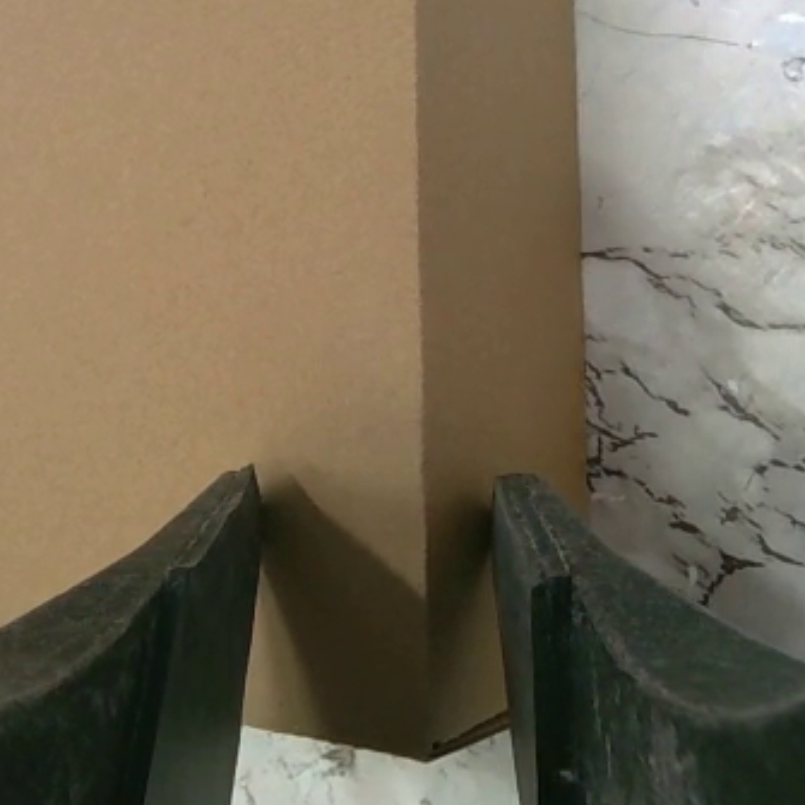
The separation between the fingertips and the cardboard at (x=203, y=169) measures 6.3 cm.
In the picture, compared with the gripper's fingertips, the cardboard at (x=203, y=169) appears higher.
